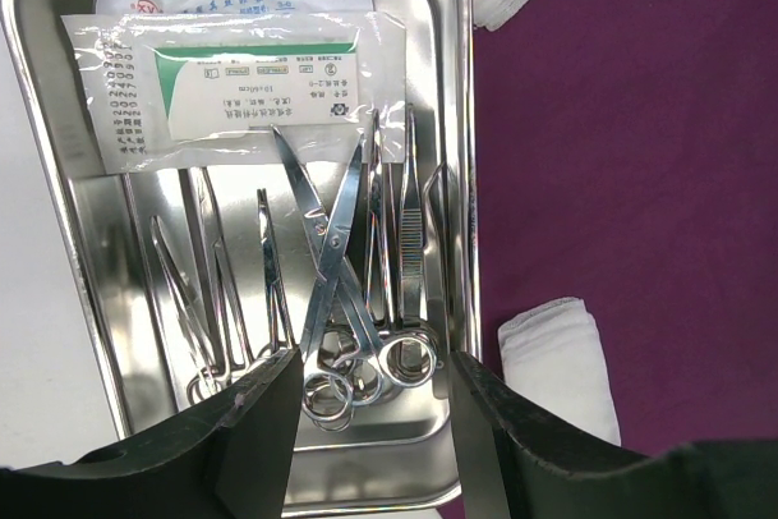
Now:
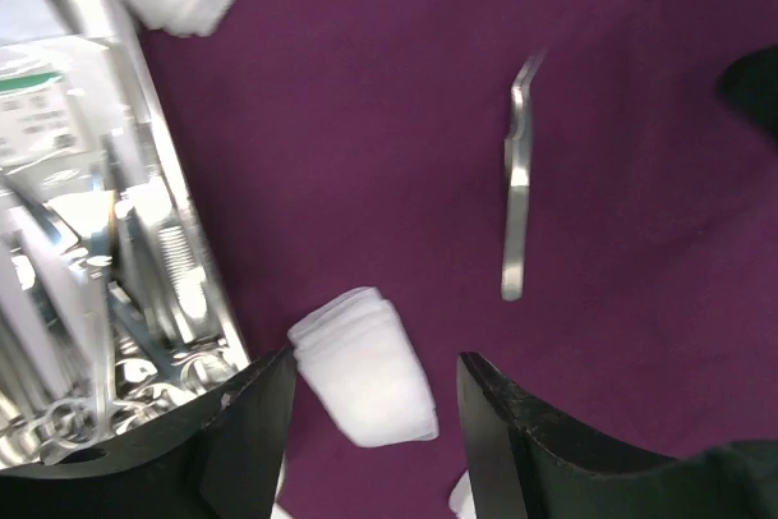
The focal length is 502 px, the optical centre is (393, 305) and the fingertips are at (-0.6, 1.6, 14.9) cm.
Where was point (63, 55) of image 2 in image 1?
[364, 29]
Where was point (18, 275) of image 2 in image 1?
[260, 230]
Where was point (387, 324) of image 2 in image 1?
[590, 337]
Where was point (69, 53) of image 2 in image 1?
[370, 27]
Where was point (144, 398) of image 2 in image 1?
[342, 369]
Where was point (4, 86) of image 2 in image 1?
[304, 50]
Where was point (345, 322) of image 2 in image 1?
[552, 329]
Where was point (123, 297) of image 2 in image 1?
[350, 267]
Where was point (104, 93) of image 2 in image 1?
[388, 70]
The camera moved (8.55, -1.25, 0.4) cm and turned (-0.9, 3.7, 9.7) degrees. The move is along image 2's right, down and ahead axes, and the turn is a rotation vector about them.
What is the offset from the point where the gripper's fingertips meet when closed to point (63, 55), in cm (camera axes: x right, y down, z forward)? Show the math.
Match in image 1: (364, 29)
Lens distortion: small
Corrected for the turn = (364, 29) rotated by (0.9, -3.7, -9.7) degrees = (283, 28)
Shift in x = 283 − 63 = 220 px
Pixels from centre = 283 − 393 = -110 px
Depth = (focal length × move right − pixels from centre × move ahead) / shift = (502 × 8.55 − (-110) × 0.4) / 220 = (4292.1 − (-44)) / 220 = 4336.1 / 220 = 19.7 cm
Right of the camera ≈ -13.1 cm
Down from the camera ≈ -9.9 cm
Offset = (right, down, depth) − fingertips = (-13.1, -9.9, 19.7) − (-0.6, 1.6, 14.9) = (-12.5, -11.5, 4.8) cm
Between the fingers? no
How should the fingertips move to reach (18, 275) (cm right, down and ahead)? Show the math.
Match in image 1: (260, 230)
Lens distortion: small
Corrected for the turn = (260, 230) rotated by (0.9, -3.7, -9.7) degrees = (213, 247)
Shift in x = 213 − 18 = 195 px
Pixels from centre = 213 − 393 = -180 px
Depth = (focal length × move right − pixels from centre × move ahead) / shift = (502 × 8.55 − (-180) × 0.4) / 195 = (4292.1 − (-72)) / 195 = 4364.1 / 195 = 22.4 cm
Right of the camera ≈ -17.0 cm
Down from the camera ≈ -1.3 cm
Offset = (right, down, depth) − fingertips = (-17.0, -1.3, 22.4) − (-0.6, 1.6, 14.9) = (-16.4, -2.9, 7.5) cm
Between the fingers? no
